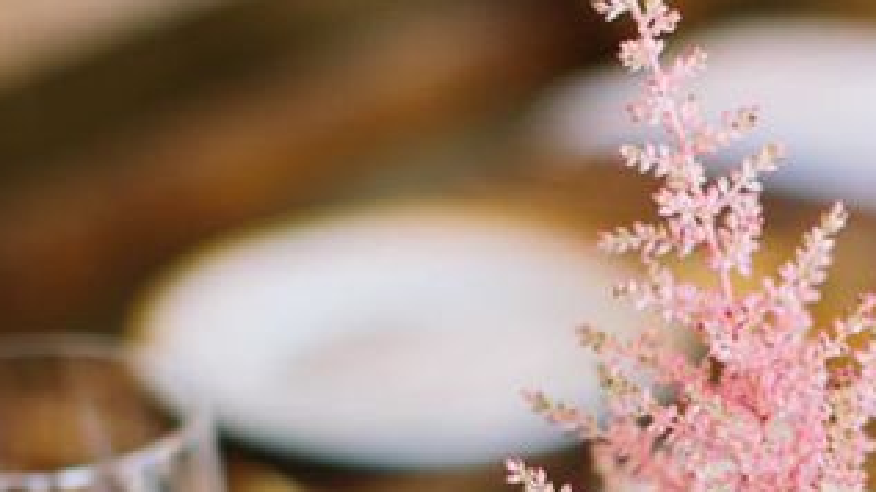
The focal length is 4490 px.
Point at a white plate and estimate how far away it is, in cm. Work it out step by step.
Position in the image: (388, 333)
Opposite edges: (139, 338), (625, 316)
Apparent span = √((625 − 139)² + (338 − 316)²) = 486 px
Real span ≈ 14.3 cm
Depth = focal length × real span / apparent span = 4490 × 14.3 / 486 = 132.1 cm
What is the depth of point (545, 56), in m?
1.806
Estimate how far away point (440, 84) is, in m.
1.801
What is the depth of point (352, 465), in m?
1.235
